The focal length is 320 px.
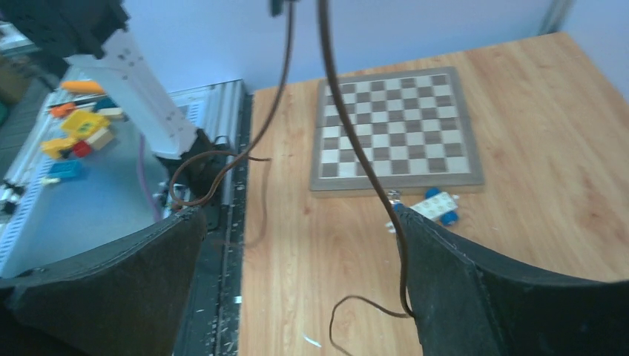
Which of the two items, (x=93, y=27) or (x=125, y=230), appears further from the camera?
(x=125, y=230)

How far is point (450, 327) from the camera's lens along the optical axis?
0.294 ft

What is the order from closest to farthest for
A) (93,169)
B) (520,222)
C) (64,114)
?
1. (520,222)
2. (93,169)
3. (64,114)

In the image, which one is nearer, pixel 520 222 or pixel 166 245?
pixel 166 245

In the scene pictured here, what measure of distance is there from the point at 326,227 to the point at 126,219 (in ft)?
1.320

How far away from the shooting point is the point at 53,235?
2.111 feet

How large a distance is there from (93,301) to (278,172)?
0.557 m

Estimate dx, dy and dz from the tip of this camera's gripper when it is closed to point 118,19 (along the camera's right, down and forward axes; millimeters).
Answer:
(-208, -192, 200)

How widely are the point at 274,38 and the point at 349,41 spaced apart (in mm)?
169

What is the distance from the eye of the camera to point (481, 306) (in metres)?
0.073

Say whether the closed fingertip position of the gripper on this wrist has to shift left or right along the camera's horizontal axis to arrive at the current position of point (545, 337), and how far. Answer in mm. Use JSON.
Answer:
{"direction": "right", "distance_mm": 48}

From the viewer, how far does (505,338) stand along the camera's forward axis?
0.065 meters

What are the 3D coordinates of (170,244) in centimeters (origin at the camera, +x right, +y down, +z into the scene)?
(-4.9, 2.4, 11.1)

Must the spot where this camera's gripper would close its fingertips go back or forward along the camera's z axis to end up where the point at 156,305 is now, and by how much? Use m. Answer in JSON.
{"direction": "back", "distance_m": 0.048}

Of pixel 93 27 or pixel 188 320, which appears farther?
pixel 188 320

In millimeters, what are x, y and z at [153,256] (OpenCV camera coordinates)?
(-50, 25, 99)

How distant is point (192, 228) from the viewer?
0.428 ft

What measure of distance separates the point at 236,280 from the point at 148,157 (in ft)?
1.225

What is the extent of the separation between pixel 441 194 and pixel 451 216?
0.036m

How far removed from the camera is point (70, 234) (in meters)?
0.636

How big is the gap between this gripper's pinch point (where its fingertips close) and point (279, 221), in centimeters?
42.7

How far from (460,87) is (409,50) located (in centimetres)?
17.9

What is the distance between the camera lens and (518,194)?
0.509 m

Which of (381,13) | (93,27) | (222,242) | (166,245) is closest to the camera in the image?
(166,245)

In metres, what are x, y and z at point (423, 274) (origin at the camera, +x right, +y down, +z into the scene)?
(0.039, 0.034, 0.111)

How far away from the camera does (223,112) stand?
0.749 metres

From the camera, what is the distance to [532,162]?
533mm
